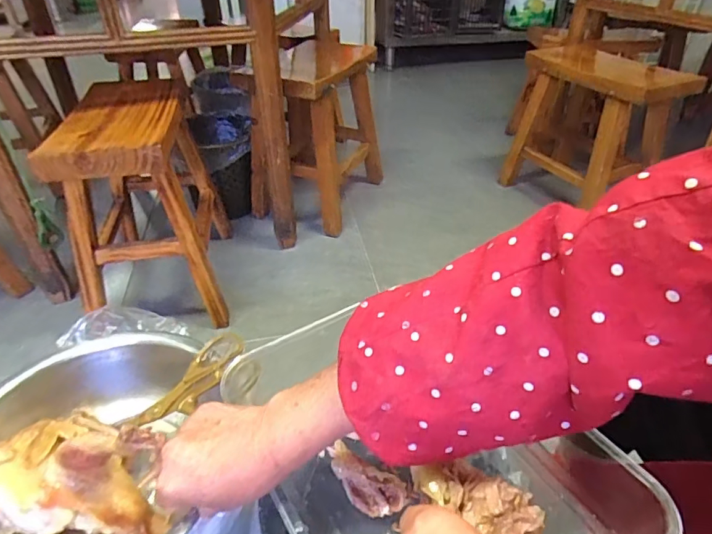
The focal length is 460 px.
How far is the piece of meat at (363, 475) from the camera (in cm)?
41.4
